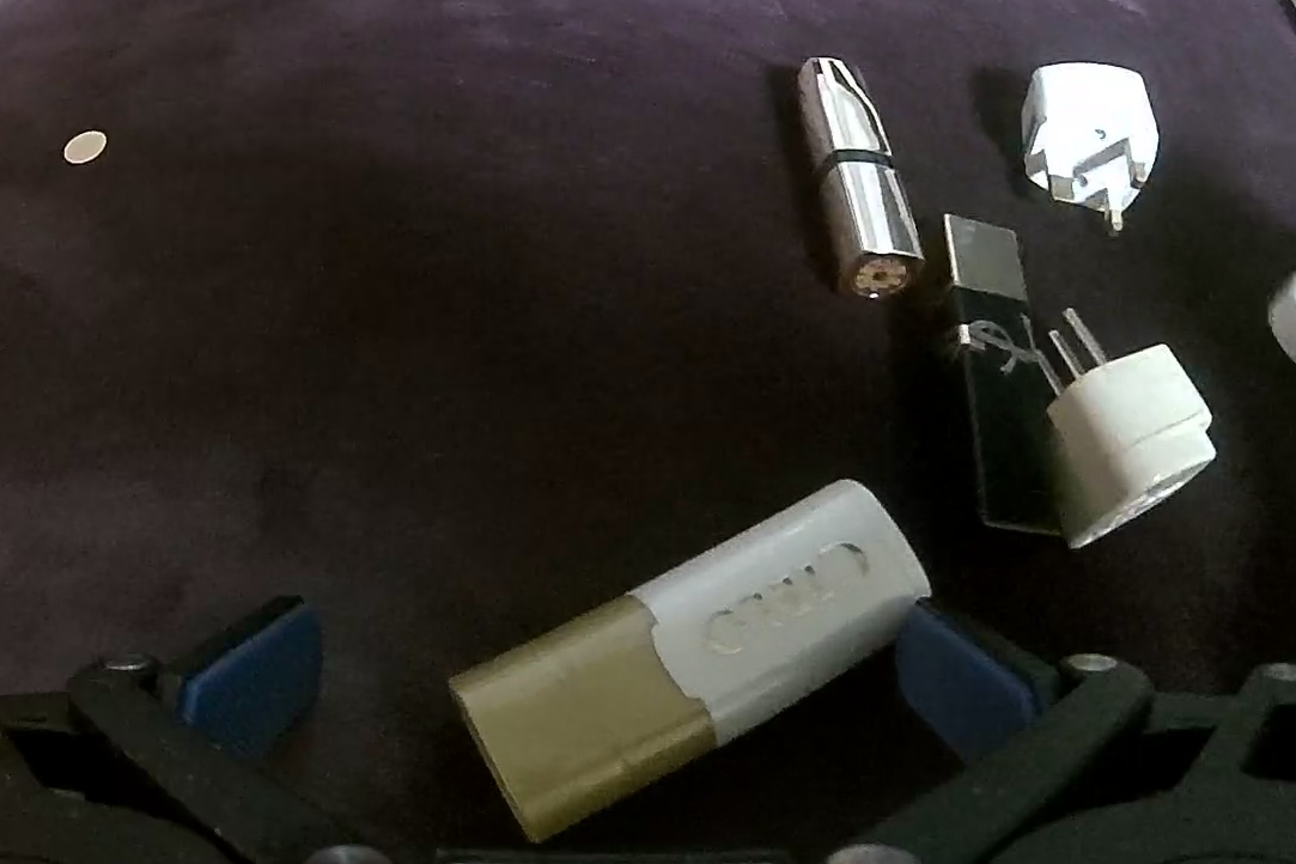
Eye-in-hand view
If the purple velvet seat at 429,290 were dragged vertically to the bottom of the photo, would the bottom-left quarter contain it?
Yes.
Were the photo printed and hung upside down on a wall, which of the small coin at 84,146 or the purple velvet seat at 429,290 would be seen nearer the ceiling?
The purple velvet seat.
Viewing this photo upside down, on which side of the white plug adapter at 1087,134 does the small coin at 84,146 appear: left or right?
Right.
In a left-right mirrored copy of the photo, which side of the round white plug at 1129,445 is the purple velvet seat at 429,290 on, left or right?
Right.
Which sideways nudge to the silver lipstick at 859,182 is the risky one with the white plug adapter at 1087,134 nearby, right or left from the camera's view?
Right.
